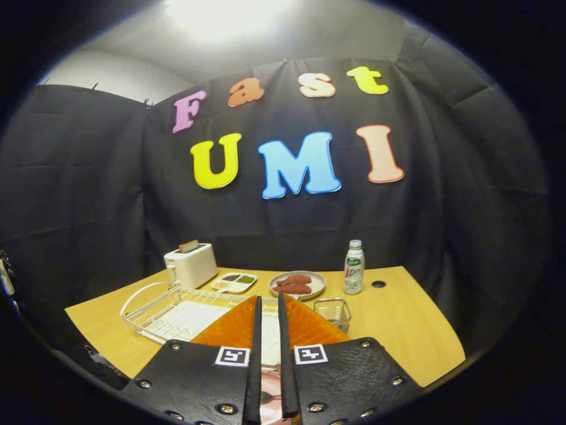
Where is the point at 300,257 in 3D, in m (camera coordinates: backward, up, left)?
(-0.838, -0.226, -0.082)

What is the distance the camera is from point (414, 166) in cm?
71.6

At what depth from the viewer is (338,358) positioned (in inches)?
2.12

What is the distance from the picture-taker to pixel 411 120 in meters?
0.697

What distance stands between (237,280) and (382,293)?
1.784ft

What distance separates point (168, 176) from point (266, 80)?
0.881m

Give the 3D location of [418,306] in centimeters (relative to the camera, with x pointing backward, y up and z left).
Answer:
(-37.7, -29.3, -38.8)

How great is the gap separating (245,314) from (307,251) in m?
0.749

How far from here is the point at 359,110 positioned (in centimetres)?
77.7

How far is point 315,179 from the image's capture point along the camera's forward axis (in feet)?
2.730

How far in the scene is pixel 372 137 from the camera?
767 millimetres

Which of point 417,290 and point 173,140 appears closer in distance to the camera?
point 417,290

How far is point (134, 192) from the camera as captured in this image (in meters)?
0.932

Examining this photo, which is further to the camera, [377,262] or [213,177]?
[213,177]

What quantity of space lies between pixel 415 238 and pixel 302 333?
2.865 ft

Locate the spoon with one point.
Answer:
(266, 396)

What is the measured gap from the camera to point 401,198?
2.404 feet

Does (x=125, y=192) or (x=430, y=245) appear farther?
(x=125, y=192)
